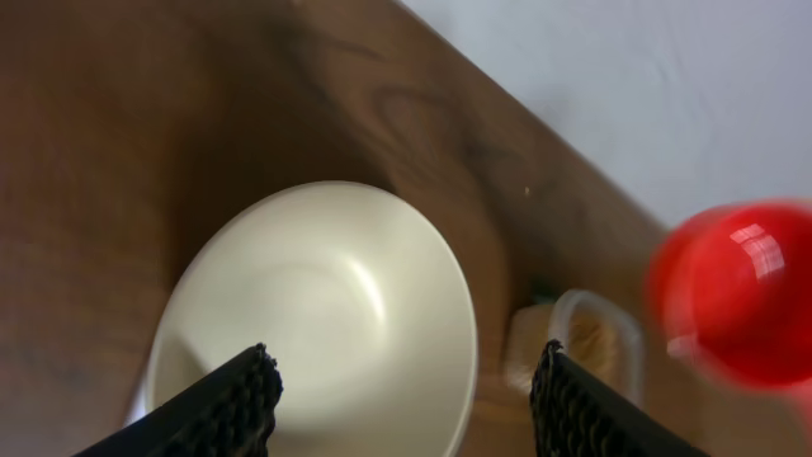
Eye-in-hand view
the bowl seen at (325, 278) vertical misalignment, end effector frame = down by 6.6cm
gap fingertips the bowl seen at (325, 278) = 16.5cm
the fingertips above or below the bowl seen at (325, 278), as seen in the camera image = below
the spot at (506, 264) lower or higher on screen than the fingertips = higher
